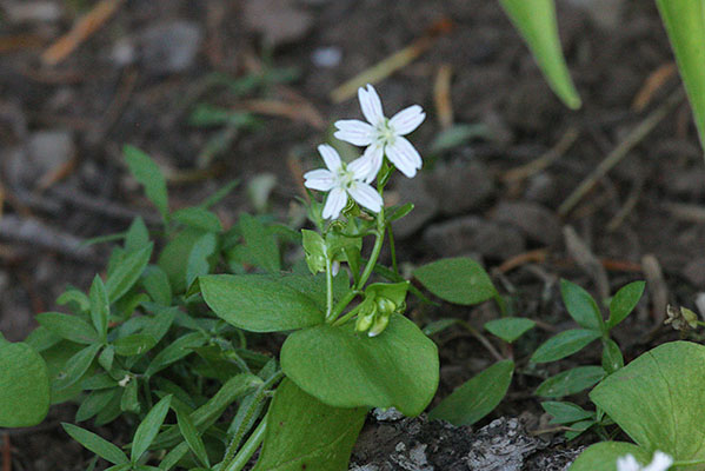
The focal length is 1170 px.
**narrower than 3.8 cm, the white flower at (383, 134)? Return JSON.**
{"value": true}

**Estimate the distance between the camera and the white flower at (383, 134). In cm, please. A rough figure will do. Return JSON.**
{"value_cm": 21}

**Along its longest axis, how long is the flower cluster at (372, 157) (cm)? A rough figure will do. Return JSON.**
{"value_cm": 3}

